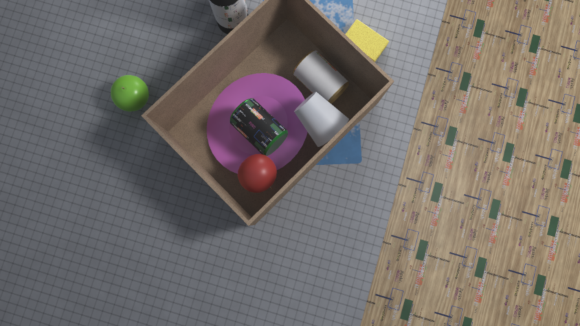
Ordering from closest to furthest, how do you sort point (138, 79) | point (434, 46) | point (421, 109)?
1. point (138, 79)
2. point (434, 46)
3. point (421, 109)

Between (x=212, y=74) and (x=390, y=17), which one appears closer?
(x=212, y=74)

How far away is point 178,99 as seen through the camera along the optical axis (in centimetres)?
98.0

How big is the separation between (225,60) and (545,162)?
1408 mm

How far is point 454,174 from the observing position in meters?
1.819

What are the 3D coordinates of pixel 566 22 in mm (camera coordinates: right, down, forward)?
(1112, -565, 1893)

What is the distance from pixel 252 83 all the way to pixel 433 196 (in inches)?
40.19

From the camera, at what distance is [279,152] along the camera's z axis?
102.3cm

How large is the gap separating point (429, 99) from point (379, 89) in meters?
0.930

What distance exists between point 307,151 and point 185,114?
0.965ft

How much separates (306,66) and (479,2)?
122.5 cm

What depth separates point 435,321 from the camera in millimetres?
1753

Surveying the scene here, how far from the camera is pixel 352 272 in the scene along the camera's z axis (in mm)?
1046

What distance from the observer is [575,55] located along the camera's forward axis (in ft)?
6.158

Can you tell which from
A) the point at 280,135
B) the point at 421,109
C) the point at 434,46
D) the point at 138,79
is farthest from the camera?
the point at 421,109

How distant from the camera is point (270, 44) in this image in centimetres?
110.6

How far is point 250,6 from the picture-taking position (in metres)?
1.121

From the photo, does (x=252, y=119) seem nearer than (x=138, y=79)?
Yes

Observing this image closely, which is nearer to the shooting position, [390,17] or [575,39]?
[390,17]

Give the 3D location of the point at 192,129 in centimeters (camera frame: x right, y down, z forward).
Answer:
(-22.4, -7.8, 108.2)

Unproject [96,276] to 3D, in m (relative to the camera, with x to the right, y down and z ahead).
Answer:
(-0.430, 0.253, 1.045)

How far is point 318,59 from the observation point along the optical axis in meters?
1.031

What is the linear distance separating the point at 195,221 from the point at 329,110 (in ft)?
1.286
